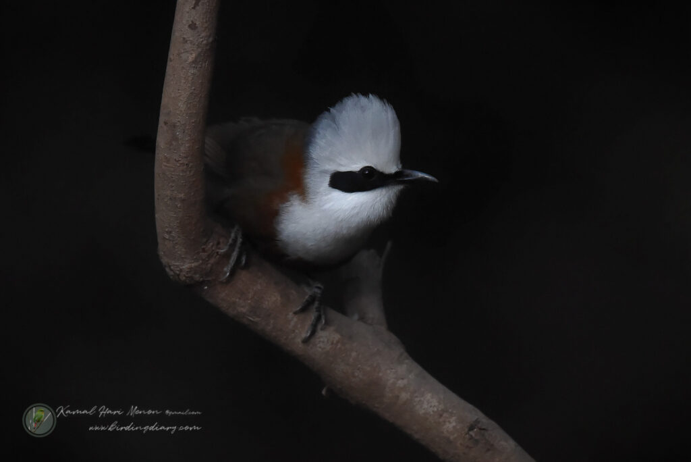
Operator: How far away from the viewer does the bird at (x=308, y=182) sit? Answer in millimeters. Number only.
Robot: 644
